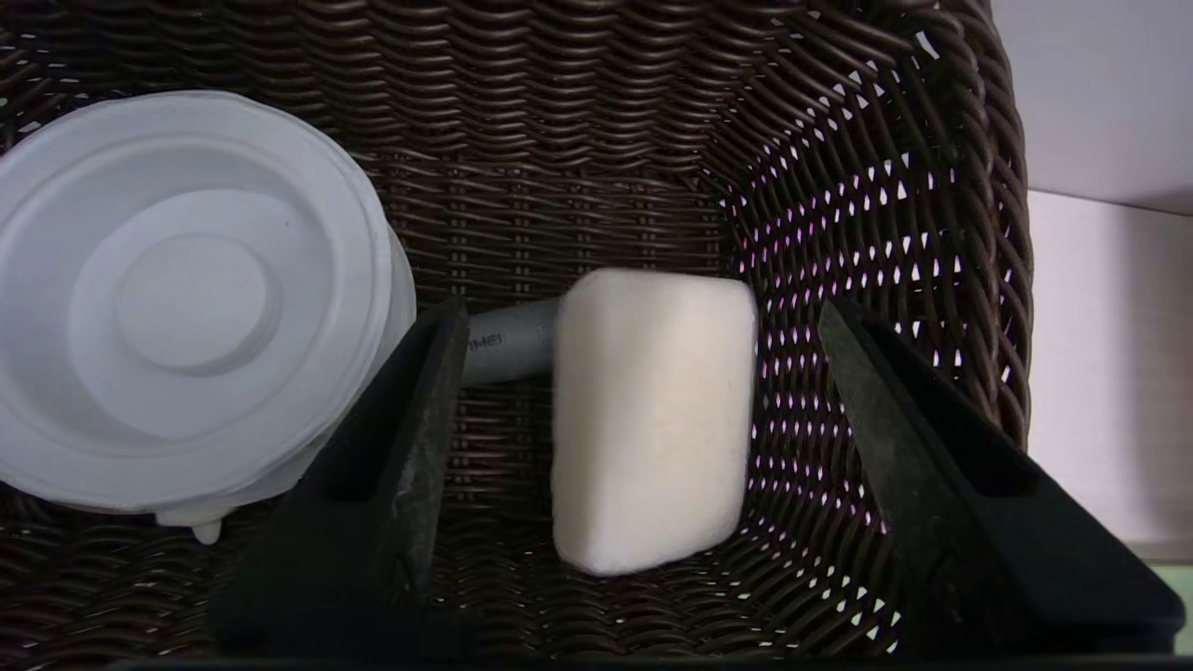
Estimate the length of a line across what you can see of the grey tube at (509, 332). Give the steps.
Real size: about 2.4 cm
Edges: (505, 307), (517, 378)
Apparent size = sqrt((517 - 505)^2 + (378 - 307)^2) = 72 px
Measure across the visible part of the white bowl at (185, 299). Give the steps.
Real size: about 10.9 cm
Edges: (207, 92), (207, 508)
Apparent size = 508 - 92 = 416 px
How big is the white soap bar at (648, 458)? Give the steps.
Real size: about 8.4 cm
Edges: (641, 570), (661, 272)
Apparent size = sqrt((661 - 641)^2 + (570 - 272)^2) = 299 px
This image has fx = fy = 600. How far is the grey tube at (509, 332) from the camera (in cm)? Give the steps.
Distance = focal length * real size / apparent size = 600 * 2.4 / 72 = 20.0 cm
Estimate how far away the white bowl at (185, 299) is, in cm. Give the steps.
Distance = focal length * real size / apparent size = 600 * 10.9 / 416 = 15.7 cm
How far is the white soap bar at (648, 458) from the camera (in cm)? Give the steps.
Distance = focal length * real size / apparent size = 600 * 8.4 / 299 = 16.9 cm
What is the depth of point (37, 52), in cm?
17.3
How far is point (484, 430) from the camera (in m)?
0.211
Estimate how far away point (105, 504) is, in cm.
14.3
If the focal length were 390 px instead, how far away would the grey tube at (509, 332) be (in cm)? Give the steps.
Distance = focal length * real size / apparent size = 390 * 2.4 / 72 = 13.0 cm
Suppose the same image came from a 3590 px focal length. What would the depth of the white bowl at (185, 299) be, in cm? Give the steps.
Distance = focal length * real size / apparent size = 3590 * 10.9 / 416 = 94.1 cm
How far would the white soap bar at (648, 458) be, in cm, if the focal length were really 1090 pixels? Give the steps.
Distance = focal length * real size / apparent size = 1090 * 8.4 / 299 = 30.6 cm
